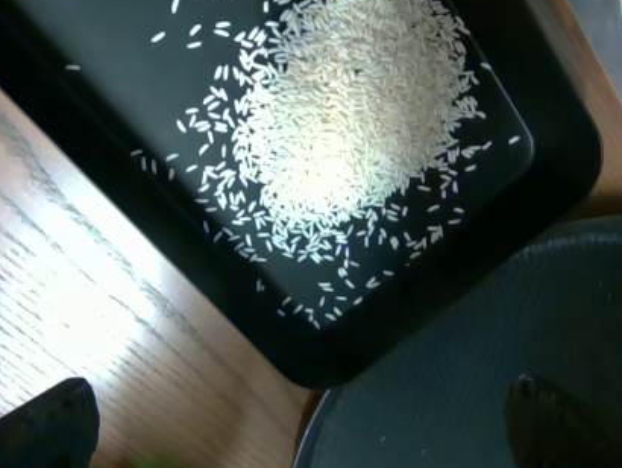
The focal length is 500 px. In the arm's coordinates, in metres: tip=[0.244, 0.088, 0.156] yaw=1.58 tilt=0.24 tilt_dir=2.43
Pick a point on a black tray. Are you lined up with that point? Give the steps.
Black tray: at (38, 12)
Going straight down, the gripper lands at: (252, 205)
Offset right in the picture: about -0.092 m
Offset up in the picture: about 0.089 m
Picture right, in the arm's axes = (cos(yaw), sin(yaw)) = (cos(1.58), sin(1.58)) = (-0.009, 1.000)
Picture up, in the arm's axes = (-sin(yaw), cos(yaw)) = (-1.000, -0.009)
Move = offset right * picture right + offset up * picture up = -0.092 * (-0.009, 1.000) + 0.089 * (-1.000, -0.009) = (-0.088, -0.093) m
New position = tip + move = (0.244, 0.088) + (-0.088, -0.093) = (0.156, -0.005) m
Length of the move = sqrt((-0.088)^2 + (-0.093)^2) = 0.128 m
Lined up (within 0.02 m)? 0.128 >= 0.02, so no
